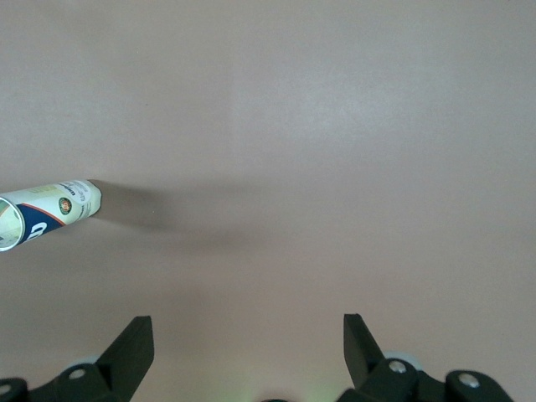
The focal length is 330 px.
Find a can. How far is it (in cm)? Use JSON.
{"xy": [34, 211], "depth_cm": 44.6}
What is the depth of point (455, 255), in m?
0.63
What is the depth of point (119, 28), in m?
0.57
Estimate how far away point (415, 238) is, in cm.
62.5
